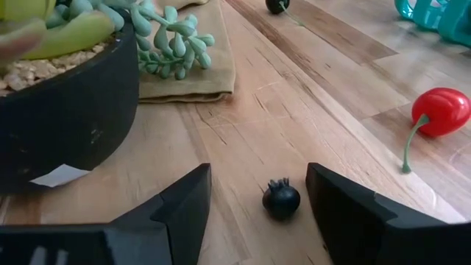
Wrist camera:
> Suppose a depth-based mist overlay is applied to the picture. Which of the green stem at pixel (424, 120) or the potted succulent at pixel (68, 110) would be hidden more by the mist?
the green stem
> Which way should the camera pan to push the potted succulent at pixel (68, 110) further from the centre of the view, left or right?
right
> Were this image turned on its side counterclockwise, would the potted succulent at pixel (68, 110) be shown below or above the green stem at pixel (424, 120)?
below
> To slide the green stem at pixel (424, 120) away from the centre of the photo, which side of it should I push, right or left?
left
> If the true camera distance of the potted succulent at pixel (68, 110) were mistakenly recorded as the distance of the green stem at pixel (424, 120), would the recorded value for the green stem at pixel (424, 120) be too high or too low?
too low
